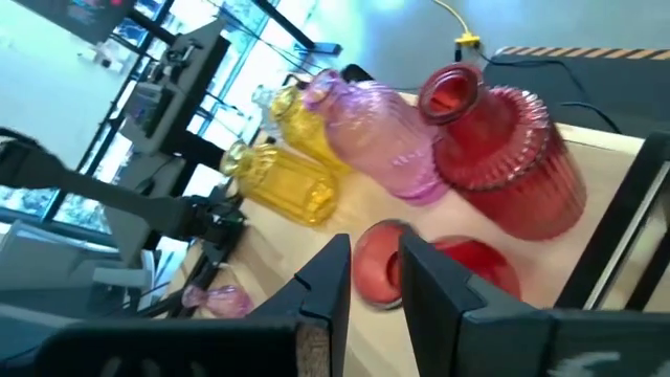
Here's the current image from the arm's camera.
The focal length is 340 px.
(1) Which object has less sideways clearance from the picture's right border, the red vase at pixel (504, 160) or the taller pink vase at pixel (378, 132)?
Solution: The red vase
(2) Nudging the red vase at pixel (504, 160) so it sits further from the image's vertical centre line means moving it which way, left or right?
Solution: Right
